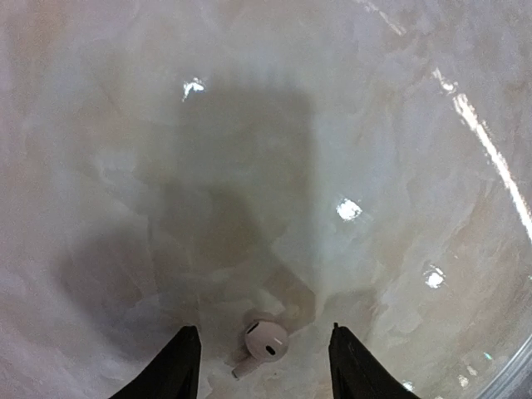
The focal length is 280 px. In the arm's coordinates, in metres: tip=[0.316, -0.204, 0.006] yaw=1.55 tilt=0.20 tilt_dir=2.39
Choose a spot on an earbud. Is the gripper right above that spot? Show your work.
Earbud: pixel (264, 338)
Spot straight below the gripper: (263, 336)
Gap right in the picture: about 0.001 m
Gap up in the picture: about -0.002 m
Picture right, in the arm's axes = (cos(yaw), sin(yaw)) = (cos(1.55), sin(1.55)) = (0.021, 1.000)
Picture up, in the arm's axes = (-sin(yaw), cos(yaw)) = (-1.000, 0.021)
Move = gap right * picture right + gap up * picture up = 0.001 * (0.021, 1.000) + (-0.002) * (-1.000, 0.021) = (0.002, 0.001) m
New position = tip + move = (0.316, -0.204) + (0.002, 0.001) = (0.318, -0.203) m
Distance to move = sqrt(0.002^2 + 0.001^2) = 0.002 m
Lined up (within 0.02 m)? 0.002 < 0.02, so yes
